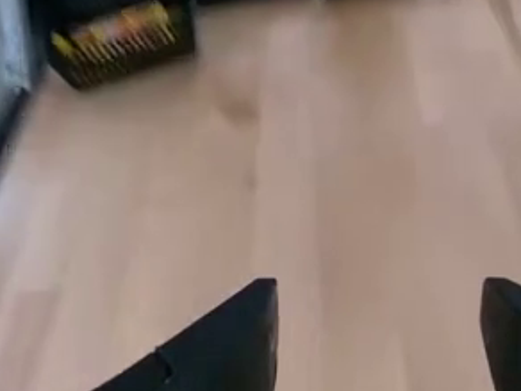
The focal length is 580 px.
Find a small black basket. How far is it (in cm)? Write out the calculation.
Position in the image: (131, 29)
Endpoints: (49, 50), (190, 3)
Apparent size = sqrt((190 - 49)**2 + (50 - 3)**2) = 149 px
True size ~ 14.3 cm
Distance = focal length * true size / apparent size = 580 * 14.3 / 149 = 55.7 cm
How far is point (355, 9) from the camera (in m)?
0.613
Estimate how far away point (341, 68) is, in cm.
54.7
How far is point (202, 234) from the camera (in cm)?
43.4
